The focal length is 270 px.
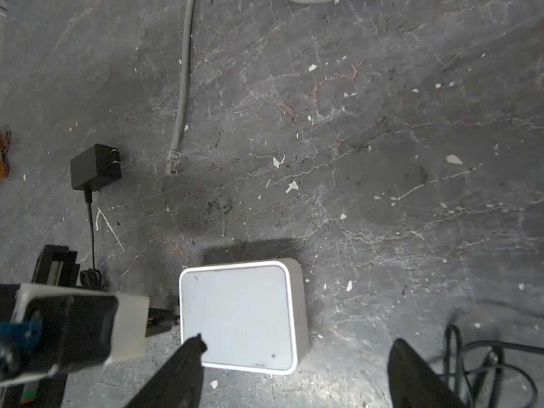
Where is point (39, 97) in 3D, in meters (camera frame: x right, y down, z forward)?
(-0.351, -0.154, 0.446)

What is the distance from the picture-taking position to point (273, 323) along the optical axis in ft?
0.617

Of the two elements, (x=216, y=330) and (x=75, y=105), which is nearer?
(x=216, y=330)

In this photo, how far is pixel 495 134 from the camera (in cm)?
14.7

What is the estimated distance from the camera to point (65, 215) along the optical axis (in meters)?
0.379

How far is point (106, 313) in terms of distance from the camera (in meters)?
0.146

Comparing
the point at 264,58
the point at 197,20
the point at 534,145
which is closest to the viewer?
the point at 534,145

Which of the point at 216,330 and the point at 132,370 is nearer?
the point at 216,330

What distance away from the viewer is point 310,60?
212 millimetres

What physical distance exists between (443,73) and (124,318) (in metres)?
0.232

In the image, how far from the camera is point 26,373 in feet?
0.453

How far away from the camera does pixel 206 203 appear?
257 millimetres

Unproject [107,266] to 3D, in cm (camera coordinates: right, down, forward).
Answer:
(-18.1, 6.4, 32.5)

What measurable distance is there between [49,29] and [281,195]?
1.593ft

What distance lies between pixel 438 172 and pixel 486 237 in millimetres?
44

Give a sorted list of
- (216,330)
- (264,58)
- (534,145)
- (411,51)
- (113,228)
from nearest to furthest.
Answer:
(534,145), (411,51), (216,330), (264,58), (113,228)

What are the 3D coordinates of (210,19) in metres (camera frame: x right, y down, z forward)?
(-0.060, -0.172, 0.272)

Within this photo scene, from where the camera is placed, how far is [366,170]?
0.605ft

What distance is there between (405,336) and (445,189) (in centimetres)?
9.0

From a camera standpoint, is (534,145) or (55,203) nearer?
(534,145)

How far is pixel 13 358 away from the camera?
0.446ft

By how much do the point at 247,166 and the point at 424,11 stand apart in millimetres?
168

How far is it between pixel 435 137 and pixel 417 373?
14.0cm
